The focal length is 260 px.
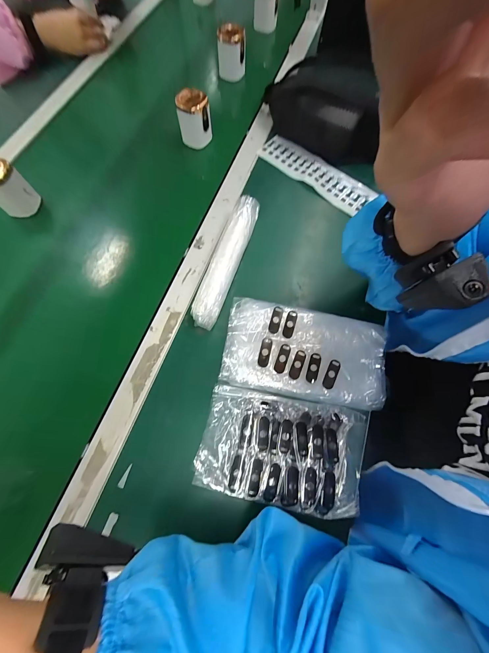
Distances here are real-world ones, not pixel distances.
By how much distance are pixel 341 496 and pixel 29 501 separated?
43.2 centimetres

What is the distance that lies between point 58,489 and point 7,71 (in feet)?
2.918

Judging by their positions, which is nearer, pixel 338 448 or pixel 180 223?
pixel 338 448

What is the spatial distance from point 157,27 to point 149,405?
3.490 feet

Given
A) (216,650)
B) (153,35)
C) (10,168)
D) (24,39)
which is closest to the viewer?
(216,650)

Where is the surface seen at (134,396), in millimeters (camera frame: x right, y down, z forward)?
(-152, 96, 355)

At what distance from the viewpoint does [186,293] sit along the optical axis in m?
0.409

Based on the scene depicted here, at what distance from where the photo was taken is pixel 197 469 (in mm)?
316

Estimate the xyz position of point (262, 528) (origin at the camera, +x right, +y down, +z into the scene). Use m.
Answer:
(0.018, 0.198, 0.251)

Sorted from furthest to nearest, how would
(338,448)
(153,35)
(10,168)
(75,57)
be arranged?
(153,35)
(75,57)
(10,168)
(338,448)

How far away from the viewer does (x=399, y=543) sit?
23.4 cm

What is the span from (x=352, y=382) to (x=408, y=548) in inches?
6.55

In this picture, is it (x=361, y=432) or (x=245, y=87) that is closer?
(x=361, y=432)

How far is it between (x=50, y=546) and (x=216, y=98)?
2.856ft

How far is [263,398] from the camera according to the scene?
1.125ft

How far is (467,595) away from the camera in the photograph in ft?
0.521

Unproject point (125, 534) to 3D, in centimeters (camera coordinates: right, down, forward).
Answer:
(-13.8, 24.2, 29.8)

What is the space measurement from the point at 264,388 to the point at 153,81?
3.409 ft

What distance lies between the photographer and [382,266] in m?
0.232

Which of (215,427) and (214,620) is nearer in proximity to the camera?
(214,620)

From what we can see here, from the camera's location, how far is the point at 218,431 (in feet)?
1.088

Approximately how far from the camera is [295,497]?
310 millimetres

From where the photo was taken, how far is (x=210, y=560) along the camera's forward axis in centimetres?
22.2
